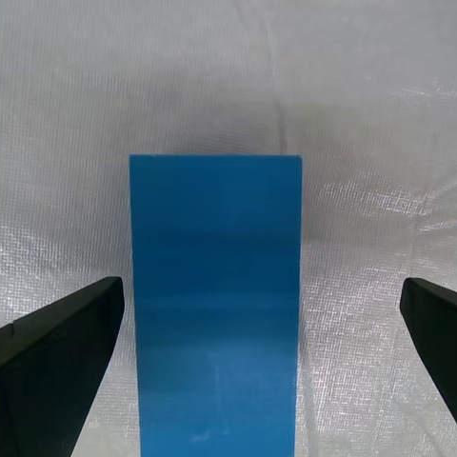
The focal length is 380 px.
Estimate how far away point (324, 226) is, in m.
0.13
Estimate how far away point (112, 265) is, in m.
0.12
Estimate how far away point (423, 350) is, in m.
0.10
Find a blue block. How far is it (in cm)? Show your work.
Position in the image: (213, 306)
Endpoints: (134, 306), (299, 306)
Size in pixels = 299 - 134 = 165 px
Actual size ≈ 3.9 cm
Depth = focal length · actual size / size in pixels = 380 · 3.9 / 165 = 9.0 cm
